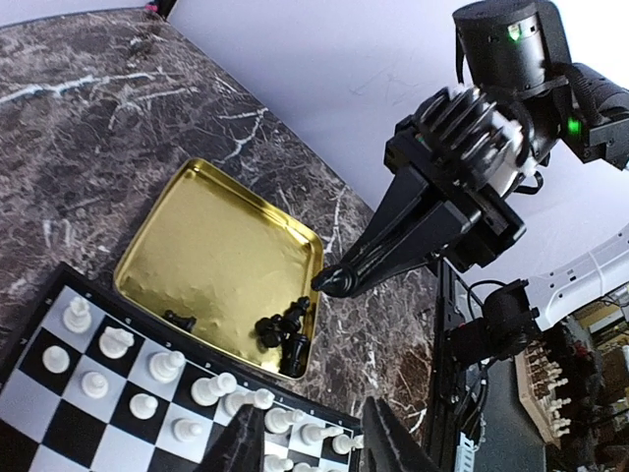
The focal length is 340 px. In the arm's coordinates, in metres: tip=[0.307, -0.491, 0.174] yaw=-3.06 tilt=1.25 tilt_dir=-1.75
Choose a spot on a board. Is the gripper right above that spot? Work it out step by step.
Board: pixel (55, 428)
Going straight down, the gripper lands at: (179, 444)
Gap right in the picture ≈ -0.077 m
Gap up in the picture ≈ -0.012 m (measured parallel to the ground, though from here the point appears above the landing spot)
Picture right, in the arm's axes = (cos(yaw), sin(yaw)) = (cos(-3.06), sin(-3.06)) = (-0.997, -0.082)
Picture up, in the arm's axes = (-sin(yaw), cos(yaw)) = (0.082, -0.997)
Move = gap right · picture right + gap up · picture up = -0.077 · (-0.997, -0.082) + (-0.012) · (0.082, -0.997) = (0.076, 0.018) m
Goal = tip + move = (0.307, -0.491) + (0.076, 0.018) = (0.383, -0.473) m
Length of the move = √(0.076² + 0.018²) = 0.078 m
Lined up (within 0.02 m)? 0.078 ≥ 0.02, so no
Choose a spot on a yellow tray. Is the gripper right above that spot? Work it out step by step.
Yellow tray: pixel (217, 256)
Going straight down, the gripper lands at: (179, 444)
Gap right in the picture ≈ 0.007 m
Gap up in the picture ≈ 0.165 m
Picture right, in the arm's axes = (cos(yaw), sin(yaw)) = (cos(-3.06), sin(-3.06)) = (-0.997, -0.082)
Picture up, in the arm's axes = (-sin(yaw), cos(yaw)) = (0.082, -0.997)
Move = gap right · picture right + gap up · picture up = 0.007 · (-0.997, -0.082) + 0.165 · (0.082, -0.997) = (0.007, -0.165) m
Goal = tip + move = (0.307, -0.491) + (0.007, -0.165) = (0.314, -0.656) m
Length of the move = √(0.007² + (-0.165)²) = 0.165 m
Lined up (within 0.02 m)? 0.165 ≥ 0.02, so no
